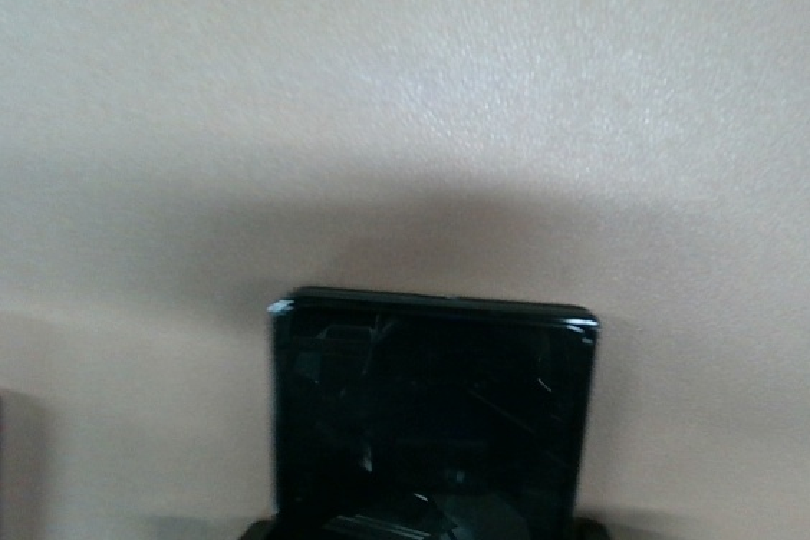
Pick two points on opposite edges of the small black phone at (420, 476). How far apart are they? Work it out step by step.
True span ≈ 6.8 cm
Edges: (276, 476), (576, 476)
Span in pixels = 576 - 276 = 300 px
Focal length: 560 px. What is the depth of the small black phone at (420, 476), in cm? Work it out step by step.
Depth = focal length · true span / span in pixels = 560 · 6.8 / 300 = 12.7 cm
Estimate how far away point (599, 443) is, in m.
0.135
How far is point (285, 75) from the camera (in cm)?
11.2
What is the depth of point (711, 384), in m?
0.130
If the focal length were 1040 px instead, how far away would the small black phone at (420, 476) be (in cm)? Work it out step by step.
Depth = focal length · true span / span in pixels = 1040 · 6.8 / 300 = 23.6 cm
